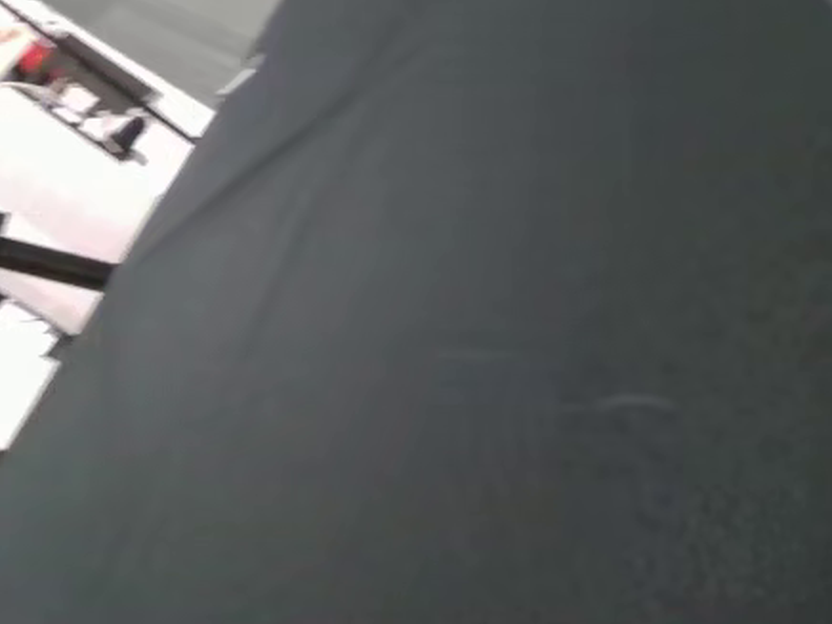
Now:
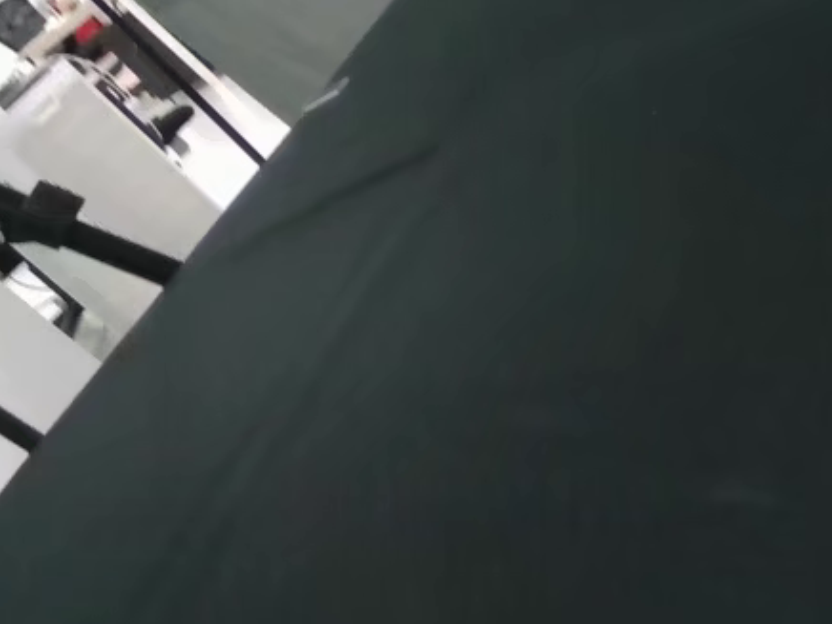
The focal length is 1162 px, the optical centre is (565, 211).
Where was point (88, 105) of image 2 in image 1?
[36, 129]
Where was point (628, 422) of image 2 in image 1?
[531, 338]
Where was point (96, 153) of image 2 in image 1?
[52, 176]
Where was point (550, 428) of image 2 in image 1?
[459, 358]
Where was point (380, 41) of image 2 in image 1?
[290, 9]
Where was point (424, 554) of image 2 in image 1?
[347, 506]
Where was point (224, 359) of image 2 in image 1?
[158, 350]
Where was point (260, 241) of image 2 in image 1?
[188, 227]
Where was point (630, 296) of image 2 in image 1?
[528, 213]
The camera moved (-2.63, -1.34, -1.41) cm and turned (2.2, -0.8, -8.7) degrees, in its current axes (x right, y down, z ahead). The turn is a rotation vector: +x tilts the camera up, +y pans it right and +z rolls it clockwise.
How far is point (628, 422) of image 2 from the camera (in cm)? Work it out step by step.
In image 1: (531, 338)
Lens distortion: small
With the camera's turn undone = (531, 338) rotated by (-2.2, 0.8, 8.7) degrees = (525, 378)
Disparity in x = 525 - 628 = -103 px
Pixels from centre = 525 - 565 = -40 px
Depth = (focal length * move right - pixels from centre * move ahead) / disparity = (1162 * (-2.63) - (-40) * (-1.41)) / (-103) = (-3056.06 - 56.4) / (-103) = -3112.46 / (-103) = 30.2 cm
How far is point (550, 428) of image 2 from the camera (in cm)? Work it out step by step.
In image 1: (459, 358)
Lens distortion: small
With the camera's turn undone = (459, 358) rotated by (-2.2, 0.8, 8.7) degrees = (450, 387)
Disparity in x = 450 - 550 = -100 px
Pixels from centre = 450 - 565 = -115 px
Depth = (focal length * move right - pixels from centre * move ahead) / disparity = (1162 * (-2.63) - (-115) * (-1.41)) / (-100) = (-3056.06 - 162.15) / (-100) = -3218.21 / (-100) = 32.2 cm
